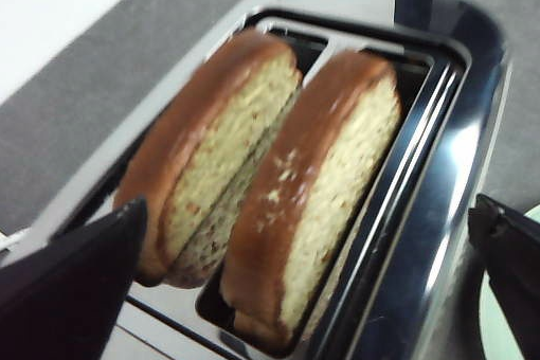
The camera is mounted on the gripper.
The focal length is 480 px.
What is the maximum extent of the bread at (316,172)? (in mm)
105 mm

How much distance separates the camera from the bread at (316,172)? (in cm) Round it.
14 cm

